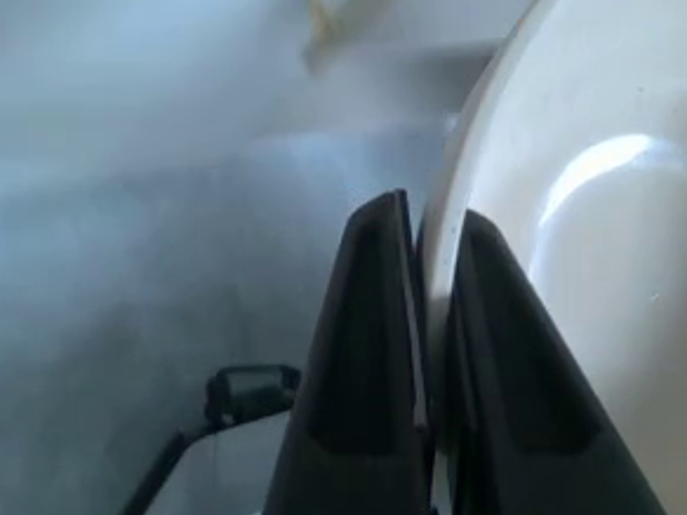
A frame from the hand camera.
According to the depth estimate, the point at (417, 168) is 1.070 metres from the camera.
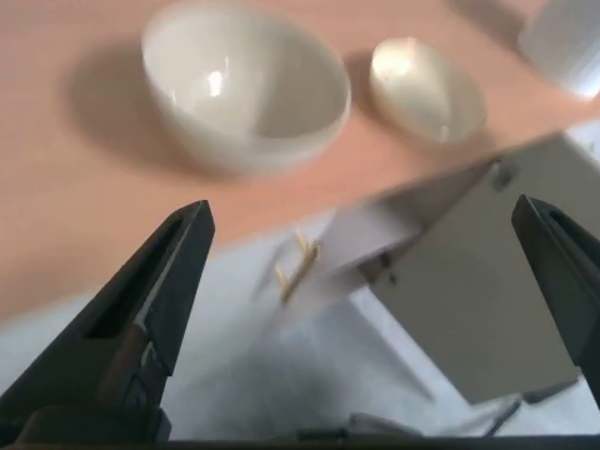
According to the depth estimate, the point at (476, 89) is 0.469 metres from the camera.
